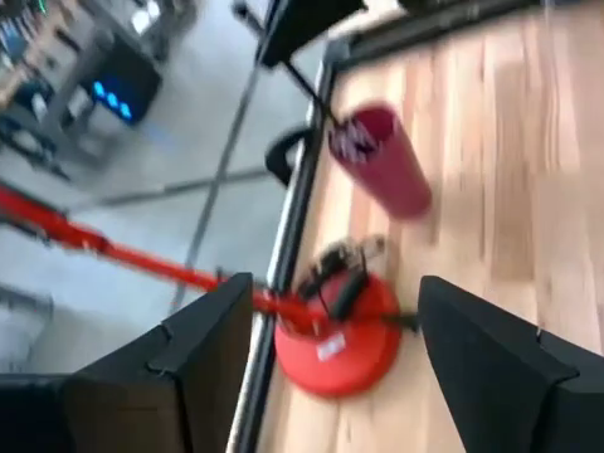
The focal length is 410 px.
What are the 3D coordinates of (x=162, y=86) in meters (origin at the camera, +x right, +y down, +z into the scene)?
(-1.130, -1.141, 3.313)

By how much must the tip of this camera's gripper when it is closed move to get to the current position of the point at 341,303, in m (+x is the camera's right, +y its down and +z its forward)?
(0.030, 0.057, 0.296)

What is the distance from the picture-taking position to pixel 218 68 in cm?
290.9

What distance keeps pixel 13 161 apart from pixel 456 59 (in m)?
5.025

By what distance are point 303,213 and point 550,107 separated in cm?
31.6

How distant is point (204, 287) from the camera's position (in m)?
0.381

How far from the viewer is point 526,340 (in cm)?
6.9

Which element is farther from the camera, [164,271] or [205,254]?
[205,254]

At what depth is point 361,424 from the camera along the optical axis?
1.296 ft

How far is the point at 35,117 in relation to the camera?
291.1cm

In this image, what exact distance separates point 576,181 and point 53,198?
393.8 centimetres

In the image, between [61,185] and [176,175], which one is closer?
[176,175]

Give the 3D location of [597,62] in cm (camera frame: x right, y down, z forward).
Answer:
(31.8, -17.7, 43.7)

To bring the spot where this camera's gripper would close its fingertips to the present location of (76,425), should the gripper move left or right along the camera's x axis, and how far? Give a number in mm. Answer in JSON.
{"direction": "left", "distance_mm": 31}

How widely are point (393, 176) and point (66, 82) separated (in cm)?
324.6

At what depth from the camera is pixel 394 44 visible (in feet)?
2.017

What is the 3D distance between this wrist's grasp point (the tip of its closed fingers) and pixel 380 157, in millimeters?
289

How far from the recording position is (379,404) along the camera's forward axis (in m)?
0.395

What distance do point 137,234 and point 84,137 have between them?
1.633 metres

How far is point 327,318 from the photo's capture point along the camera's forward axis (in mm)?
403

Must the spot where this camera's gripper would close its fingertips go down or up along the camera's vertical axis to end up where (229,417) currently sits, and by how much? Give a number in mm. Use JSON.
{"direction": "down", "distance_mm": 20}

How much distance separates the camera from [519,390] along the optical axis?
0.212 ft

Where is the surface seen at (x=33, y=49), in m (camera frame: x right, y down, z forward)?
(-1.788, -1.177, 2.694)

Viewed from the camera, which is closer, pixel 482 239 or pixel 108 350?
pixel 482 239

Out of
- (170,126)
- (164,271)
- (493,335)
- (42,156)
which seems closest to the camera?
(493,335)

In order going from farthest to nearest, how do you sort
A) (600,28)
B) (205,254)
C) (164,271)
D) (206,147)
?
(206,147), (205,254), (600,28), (164,271)

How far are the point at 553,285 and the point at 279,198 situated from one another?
5.242 feet
